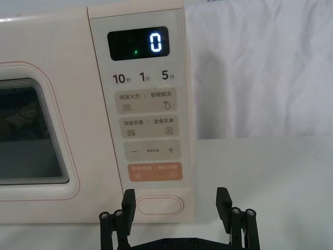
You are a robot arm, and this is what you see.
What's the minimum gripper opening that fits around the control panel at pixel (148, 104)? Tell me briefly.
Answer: Best guess: 8.0 centimetres.
